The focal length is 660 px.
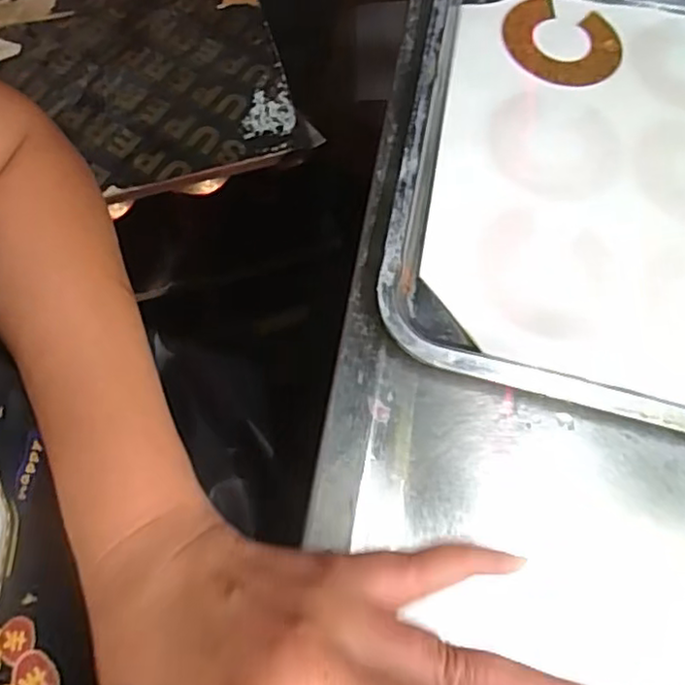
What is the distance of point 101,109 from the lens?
576 mm

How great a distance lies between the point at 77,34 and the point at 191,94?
0.16 metres

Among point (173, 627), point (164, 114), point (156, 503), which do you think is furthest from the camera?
point (164, 114)

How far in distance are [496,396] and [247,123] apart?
351 mm

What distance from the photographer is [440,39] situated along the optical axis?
1.388 feet

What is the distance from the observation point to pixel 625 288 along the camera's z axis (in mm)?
398

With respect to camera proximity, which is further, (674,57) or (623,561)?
(674,57)

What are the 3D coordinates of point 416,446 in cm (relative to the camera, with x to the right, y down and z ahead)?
(3.5, 4.7, 36.1)

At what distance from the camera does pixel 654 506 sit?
1.214ft

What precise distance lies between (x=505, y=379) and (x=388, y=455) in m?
0.07

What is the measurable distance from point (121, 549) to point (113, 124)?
44.5 centimetres

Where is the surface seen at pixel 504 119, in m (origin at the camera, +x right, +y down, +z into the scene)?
(0.105, -0.151, 0.424)

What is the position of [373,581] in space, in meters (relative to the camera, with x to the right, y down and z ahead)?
(0.008, 0.078, 0.256)

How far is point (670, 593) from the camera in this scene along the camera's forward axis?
36.0 cm

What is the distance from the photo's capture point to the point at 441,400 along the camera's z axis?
14.47 inches

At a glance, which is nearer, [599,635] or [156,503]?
[156,503]

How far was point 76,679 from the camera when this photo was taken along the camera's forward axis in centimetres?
33.2

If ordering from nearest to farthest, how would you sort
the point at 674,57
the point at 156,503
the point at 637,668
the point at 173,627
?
the point at 173,627
the point at 156,503
the point at 637,668
the point at 674,57

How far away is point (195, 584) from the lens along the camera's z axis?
0.805 feet

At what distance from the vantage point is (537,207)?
1.352 ft

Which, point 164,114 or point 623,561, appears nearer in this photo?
point 623,561

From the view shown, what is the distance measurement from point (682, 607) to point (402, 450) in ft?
0.47

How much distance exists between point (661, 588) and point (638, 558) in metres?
0.01
